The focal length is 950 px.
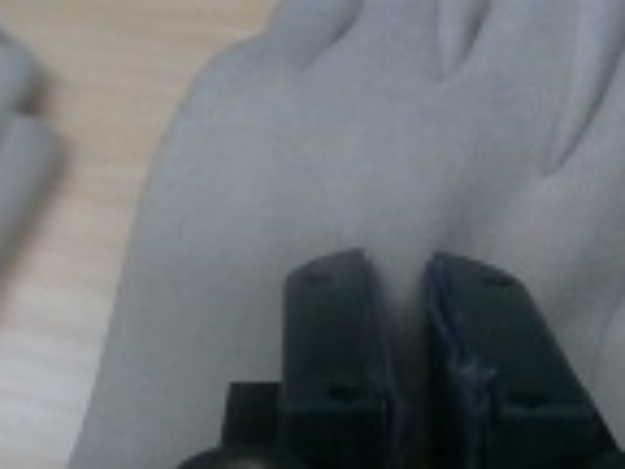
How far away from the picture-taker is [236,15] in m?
0.29

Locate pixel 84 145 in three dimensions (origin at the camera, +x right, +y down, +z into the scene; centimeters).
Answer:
(-6.3, -2.4, 26.1)

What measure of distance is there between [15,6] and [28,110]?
0.05 metres

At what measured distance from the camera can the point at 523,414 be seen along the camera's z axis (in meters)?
0.08

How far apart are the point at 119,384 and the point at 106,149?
13.1cm

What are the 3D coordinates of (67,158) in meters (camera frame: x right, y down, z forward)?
(-0.067, -0.020, 0.259)

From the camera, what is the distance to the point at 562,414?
0.08 meters

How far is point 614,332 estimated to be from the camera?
14.4 centimetres

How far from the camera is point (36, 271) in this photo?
0.23 meters

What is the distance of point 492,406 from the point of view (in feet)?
0.26

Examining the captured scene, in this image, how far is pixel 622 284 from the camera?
14.4 centimetres

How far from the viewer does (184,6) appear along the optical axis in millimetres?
297

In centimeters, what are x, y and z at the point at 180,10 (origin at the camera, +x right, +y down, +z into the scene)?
(-4.1, -6.8, 29.5)

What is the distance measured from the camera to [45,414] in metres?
0.21
